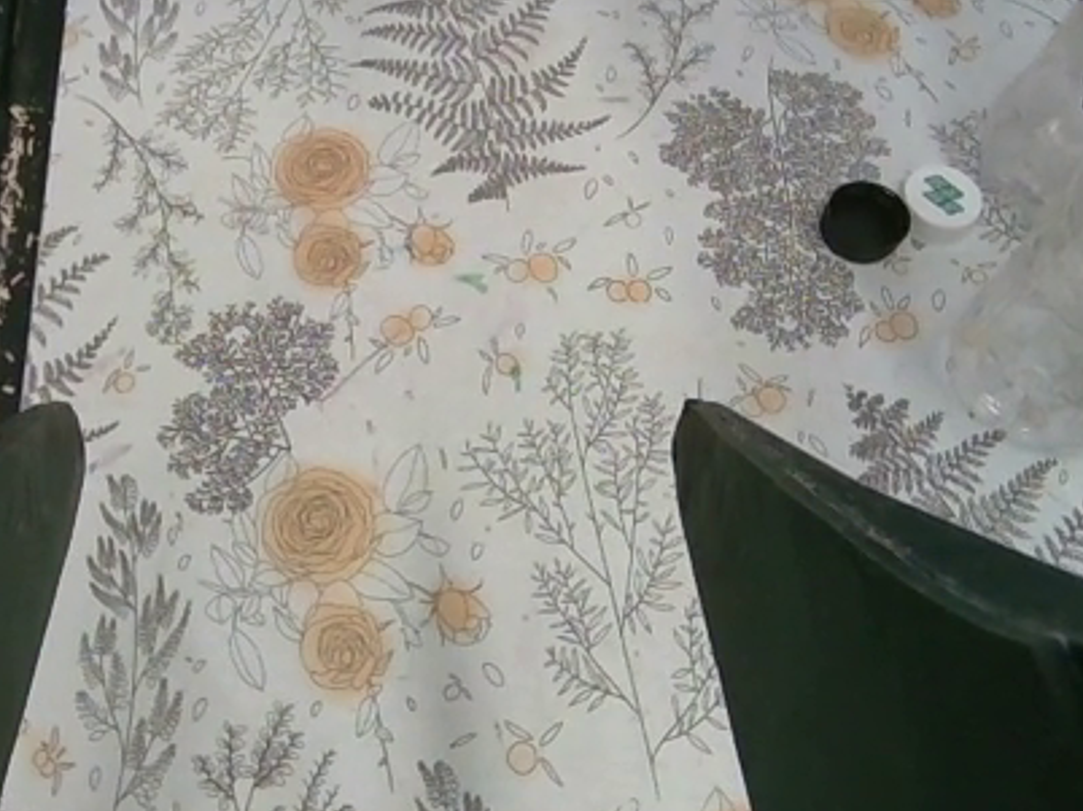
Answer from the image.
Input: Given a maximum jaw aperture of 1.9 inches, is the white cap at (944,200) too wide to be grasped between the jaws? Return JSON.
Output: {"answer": false}
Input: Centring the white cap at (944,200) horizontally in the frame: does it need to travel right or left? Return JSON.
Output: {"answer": "left"}
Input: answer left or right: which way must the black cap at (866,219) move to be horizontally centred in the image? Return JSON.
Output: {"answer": "left"}
